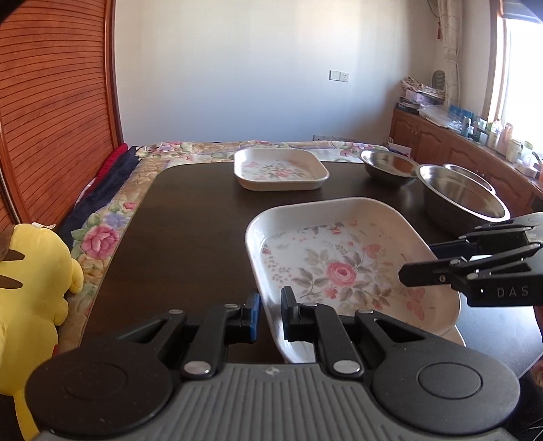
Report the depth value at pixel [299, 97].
~183.4cm.
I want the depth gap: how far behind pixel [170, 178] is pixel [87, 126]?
~31.3cm.
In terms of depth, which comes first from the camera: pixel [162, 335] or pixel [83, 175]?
Pixel [162, 335].
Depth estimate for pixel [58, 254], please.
~39.3cm.
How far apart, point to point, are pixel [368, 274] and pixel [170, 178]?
~35.1cm.
